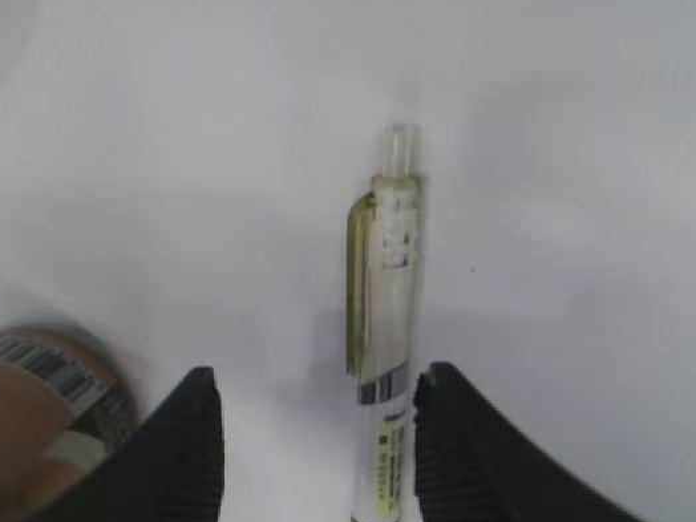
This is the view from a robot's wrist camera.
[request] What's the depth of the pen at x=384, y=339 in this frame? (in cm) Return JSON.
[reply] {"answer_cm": 14.6}
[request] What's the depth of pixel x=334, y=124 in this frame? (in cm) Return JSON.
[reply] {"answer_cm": 14.4}
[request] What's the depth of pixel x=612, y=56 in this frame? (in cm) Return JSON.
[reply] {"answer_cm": 13.1}
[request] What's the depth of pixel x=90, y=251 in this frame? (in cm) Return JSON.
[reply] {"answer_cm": 16.4}
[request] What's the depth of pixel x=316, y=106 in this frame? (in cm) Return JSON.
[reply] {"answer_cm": 14.3}
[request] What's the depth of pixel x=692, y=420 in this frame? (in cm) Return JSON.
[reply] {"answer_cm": 14.8}
